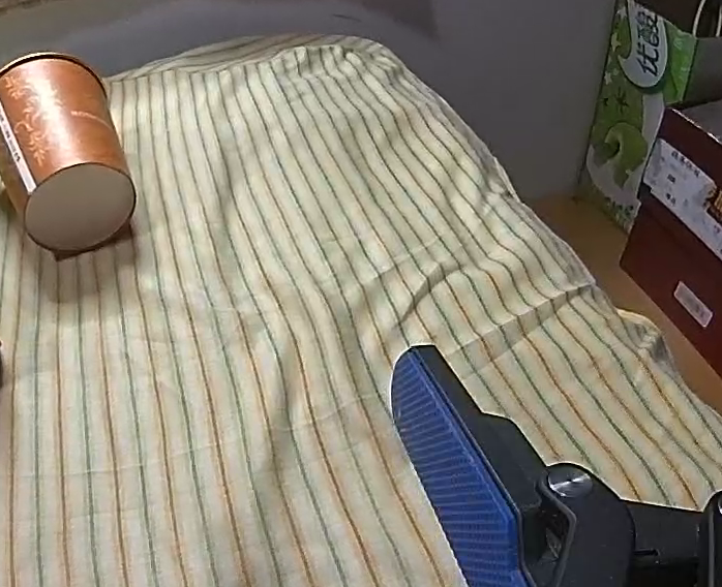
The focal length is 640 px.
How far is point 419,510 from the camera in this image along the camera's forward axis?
0.643 feet

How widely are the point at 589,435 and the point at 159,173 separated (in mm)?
237

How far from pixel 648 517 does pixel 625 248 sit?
603 mm

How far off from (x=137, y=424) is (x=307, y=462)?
61 mm

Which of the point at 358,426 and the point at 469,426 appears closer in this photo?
the point at 469,426

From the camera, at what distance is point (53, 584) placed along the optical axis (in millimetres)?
165

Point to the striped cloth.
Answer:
(306,274)

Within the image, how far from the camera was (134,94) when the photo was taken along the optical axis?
363 millimetres

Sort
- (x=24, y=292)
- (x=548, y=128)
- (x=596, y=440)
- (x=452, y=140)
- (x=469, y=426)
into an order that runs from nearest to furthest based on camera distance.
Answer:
(x=469, y=426) → (x=596, y=440) → (x=24, y=292) → (x=452, y=140) → (x=548, y=128)

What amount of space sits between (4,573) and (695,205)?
0.57 m

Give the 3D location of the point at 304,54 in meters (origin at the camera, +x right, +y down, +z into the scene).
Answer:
(-0.033, -0.155, 0.393)

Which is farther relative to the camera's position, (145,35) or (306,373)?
(145,35)

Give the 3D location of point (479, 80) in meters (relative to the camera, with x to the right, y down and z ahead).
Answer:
(0.120, -0.196, 0.579)

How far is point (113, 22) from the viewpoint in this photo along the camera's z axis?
1.266 ft

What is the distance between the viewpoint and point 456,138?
347 mm

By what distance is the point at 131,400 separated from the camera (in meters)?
0.22

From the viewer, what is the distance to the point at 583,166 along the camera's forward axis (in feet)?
2.39

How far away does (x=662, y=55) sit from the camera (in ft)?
1.82
